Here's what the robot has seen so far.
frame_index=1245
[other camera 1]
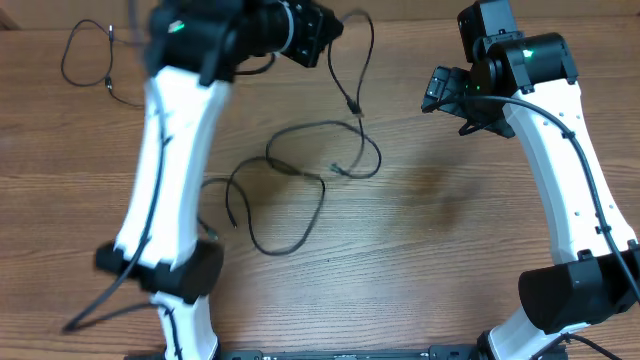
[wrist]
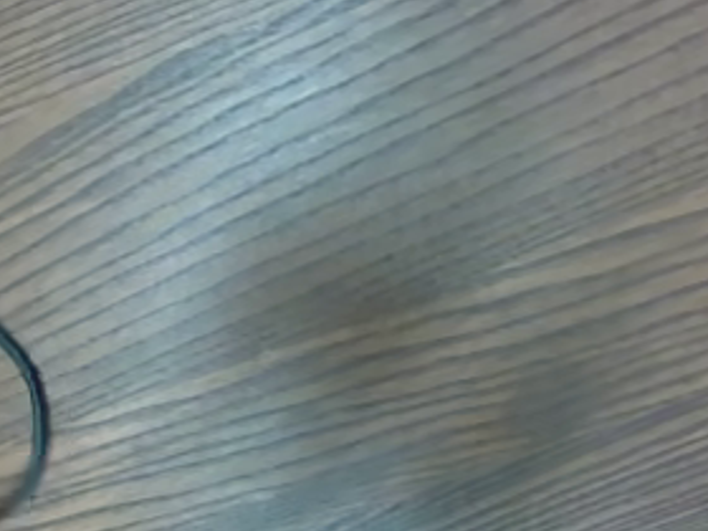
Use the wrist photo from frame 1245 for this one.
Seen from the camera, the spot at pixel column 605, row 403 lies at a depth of 32 centimeters.
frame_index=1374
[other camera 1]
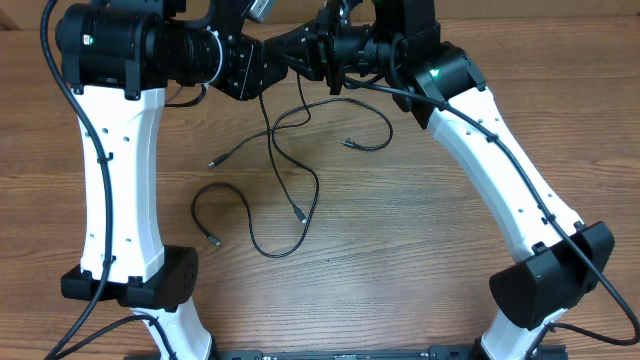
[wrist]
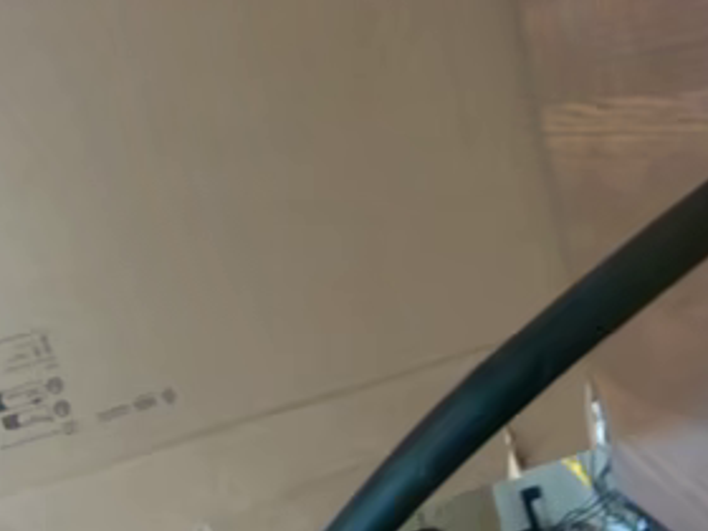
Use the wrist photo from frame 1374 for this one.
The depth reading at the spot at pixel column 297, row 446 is 85 centimeters.
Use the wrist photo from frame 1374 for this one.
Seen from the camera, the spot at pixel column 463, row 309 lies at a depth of 87 centimeters.
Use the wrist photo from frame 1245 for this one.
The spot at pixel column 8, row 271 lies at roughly 31 centimeters from the camera.
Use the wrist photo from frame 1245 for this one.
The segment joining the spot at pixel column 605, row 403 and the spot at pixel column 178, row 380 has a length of 17 centimeters.
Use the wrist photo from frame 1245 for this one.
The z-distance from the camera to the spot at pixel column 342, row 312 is 32 centimeters.
